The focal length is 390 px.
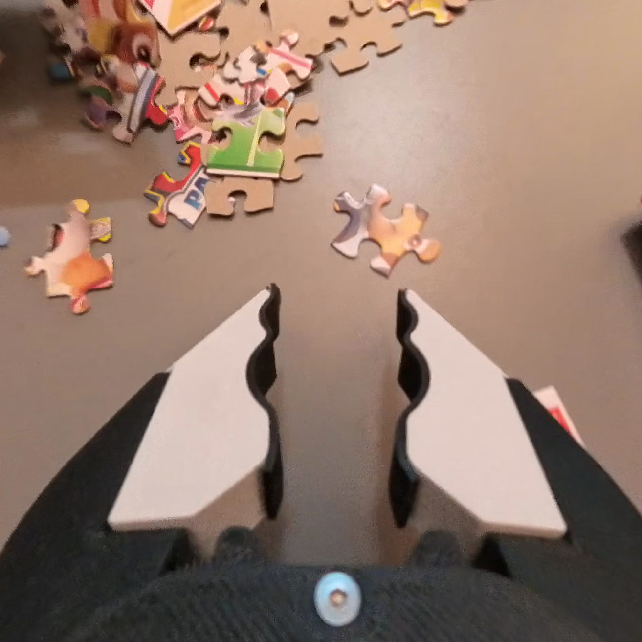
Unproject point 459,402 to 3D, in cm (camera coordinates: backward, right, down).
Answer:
(-8.3, 3.0, 1.8)

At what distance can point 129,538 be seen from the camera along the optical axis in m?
0.061

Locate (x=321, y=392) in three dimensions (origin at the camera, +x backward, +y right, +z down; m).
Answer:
(-0.177, 0.001, 0.032)

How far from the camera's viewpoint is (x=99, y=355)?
190mm

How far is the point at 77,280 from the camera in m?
0.198

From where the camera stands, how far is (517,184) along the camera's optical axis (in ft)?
0.624

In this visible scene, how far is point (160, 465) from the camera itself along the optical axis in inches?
2.84

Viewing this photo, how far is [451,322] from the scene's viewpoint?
179 mm

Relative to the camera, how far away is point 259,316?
11.4 cm

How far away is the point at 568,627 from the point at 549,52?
257 mm

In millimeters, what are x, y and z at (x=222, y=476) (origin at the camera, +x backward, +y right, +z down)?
(-70, -17, 27)

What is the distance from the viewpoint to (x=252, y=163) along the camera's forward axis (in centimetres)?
20.0

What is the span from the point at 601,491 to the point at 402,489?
3.4 centimetres

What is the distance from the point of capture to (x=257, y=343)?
0.103 m

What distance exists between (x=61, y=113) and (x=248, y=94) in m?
0.104
